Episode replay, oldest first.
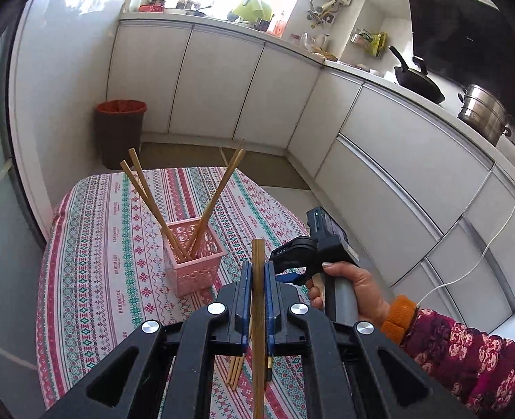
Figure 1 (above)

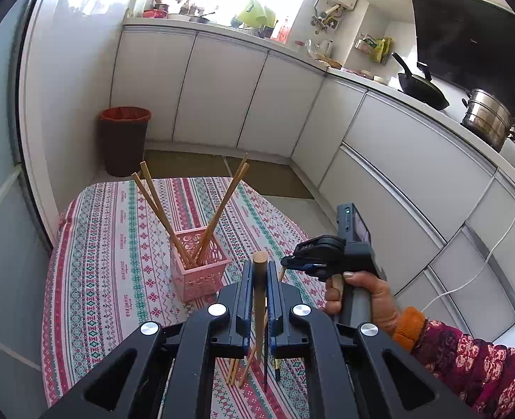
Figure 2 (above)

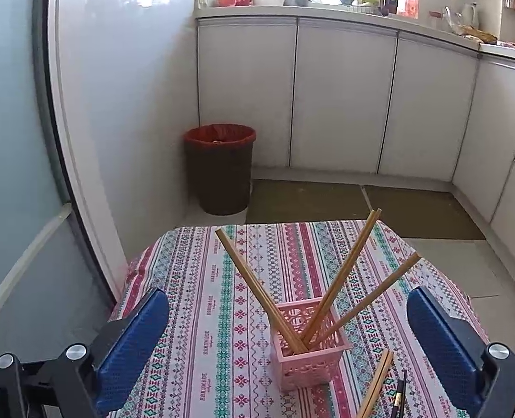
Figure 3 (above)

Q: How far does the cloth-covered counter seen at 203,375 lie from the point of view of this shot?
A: about 13.6 inches
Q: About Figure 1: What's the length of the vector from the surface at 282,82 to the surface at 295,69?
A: about 4.8 inches
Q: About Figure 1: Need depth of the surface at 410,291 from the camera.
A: about 24.6 inches
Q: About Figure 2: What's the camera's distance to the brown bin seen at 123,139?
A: about 31.9 inches
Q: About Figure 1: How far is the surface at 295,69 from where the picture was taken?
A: about 41.6 inches
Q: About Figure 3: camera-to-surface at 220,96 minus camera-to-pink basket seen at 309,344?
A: about 33.0 inches
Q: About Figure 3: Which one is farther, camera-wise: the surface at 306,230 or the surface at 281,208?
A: the surface at 281,208
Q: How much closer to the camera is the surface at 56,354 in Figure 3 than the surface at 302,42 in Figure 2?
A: 42.2 inches
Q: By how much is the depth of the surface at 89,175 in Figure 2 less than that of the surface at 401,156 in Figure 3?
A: 16.9 inches
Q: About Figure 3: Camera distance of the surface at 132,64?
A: about 25.2 inches
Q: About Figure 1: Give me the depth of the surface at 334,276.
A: about 9.5 inches
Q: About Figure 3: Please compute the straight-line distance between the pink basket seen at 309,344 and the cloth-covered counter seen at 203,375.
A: about 5.9 inches
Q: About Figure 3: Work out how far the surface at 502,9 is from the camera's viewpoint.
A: about 33.7 inches
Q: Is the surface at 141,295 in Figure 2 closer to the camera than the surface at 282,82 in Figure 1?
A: yes
